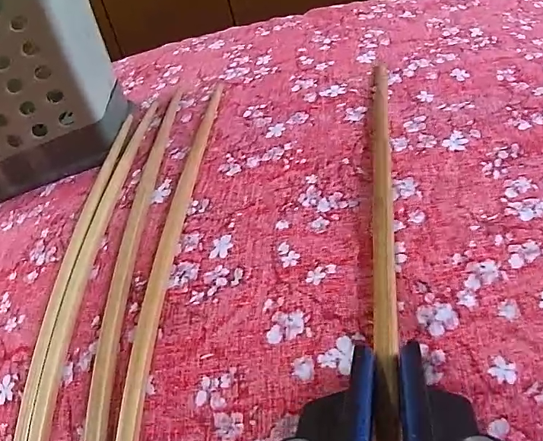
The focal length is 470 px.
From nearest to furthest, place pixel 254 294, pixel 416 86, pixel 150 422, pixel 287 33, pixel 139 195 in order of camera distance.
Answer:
pixel 150 422, pixel 254 294, pixel 139 195, pixel 416 86, pixel 287 33

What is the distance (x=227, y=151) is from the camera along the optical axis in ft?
0.699

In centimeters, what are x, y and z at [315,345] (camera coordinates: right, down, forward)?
(1.2, 3.7, 13.5)

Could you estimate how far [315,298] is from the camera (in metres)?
0.146

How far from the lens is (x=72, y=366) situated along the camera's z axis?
153mm

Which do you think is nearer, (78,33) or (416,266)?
(416,266)

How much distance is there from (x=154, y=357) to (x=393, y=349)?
0.077m

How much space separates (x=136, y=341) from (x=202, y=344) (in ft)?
0.074

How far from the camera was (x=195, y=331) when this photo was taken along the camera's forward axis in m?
0.150

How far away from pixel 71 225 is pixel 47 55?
79 mm

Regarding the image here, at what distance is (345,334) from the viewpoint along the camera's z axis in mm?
135

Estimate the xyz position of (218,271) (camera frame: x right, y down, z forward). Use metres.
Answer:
(-0.019, 0.018, 0.165)

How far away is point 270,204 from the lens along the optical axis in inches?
7.16

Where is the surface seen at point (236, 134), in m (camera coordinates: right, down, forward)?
(-0.018, -0.041, 0.222)

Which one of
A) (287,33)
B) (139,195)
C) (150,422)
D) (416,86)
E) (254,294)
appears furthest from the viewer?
(287,33)

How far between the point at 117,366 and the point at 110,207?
0.078 meters

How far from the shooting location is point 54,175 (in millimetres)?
238

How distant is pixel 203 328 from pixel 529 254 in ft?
0.358

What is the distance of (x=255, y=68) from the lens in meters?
0.266

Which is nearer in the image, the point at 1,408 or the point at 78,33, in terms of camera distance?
the point at 1,408

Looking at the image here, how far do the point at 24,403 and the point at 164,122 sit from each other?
150mm

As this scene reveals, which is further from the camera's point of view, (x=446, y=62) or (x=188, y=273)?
(x=446, y=62)

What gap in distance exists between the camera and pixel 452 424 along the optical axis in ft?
0.248
